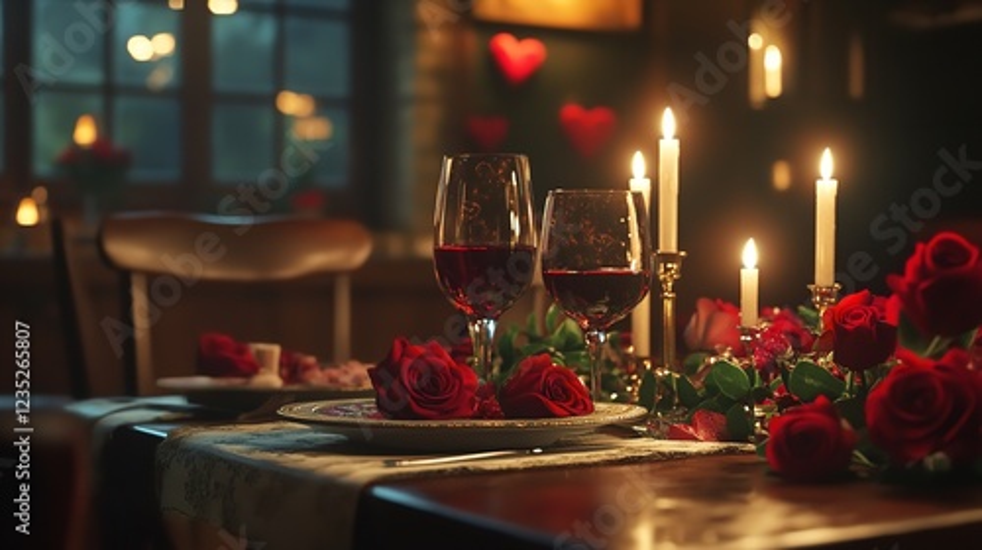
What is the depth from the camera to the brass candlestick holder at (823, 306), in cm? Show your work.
Opposite edges: (818, 285), (818, 332)
True size across the line of sight ≈ 3.7 cm
Size in the image = 332 - 285 = 47 px
Focal length ≈ 1530 px
Depth = focal length * true size / size in the image = 1530 * 3.7 / 47 = 120.4 cm
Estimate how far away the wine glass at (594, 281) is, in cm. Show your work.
Opposite edges: (594, 189), (594, 400)
True size across the line of sight ≈ 15.5 cm
Size in the image = 400 - 189 = 211 px
Depth = focal length * true size / size in the image = 1530 * 15.5 / 211 = 112.4 cm
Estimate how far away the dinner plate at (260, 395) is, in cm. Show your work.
Opposite edges: (156, 386), (374, 394)
True size across the line of sight ≈ 19.4 cm
Size in the image = sqrt((374 - 156)^2 + (394 - 386)^2) = 218 px
Depth = focal length * true size / size in the image = 1530 * 19.4 / 218 = 136.2 cm
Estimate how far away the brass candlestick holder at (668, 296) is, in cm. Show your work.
Opposite edges: (675, 251), (665, 371)
True size across the line of sight ≈ 9.9 cm
Size in the image = sqrt((675 - 665)^2 + (371 - 251)^2) = 120 px
Depth = focal length * true size / size in the image = 1530 * 9.9 / 120 = 126.2 cm
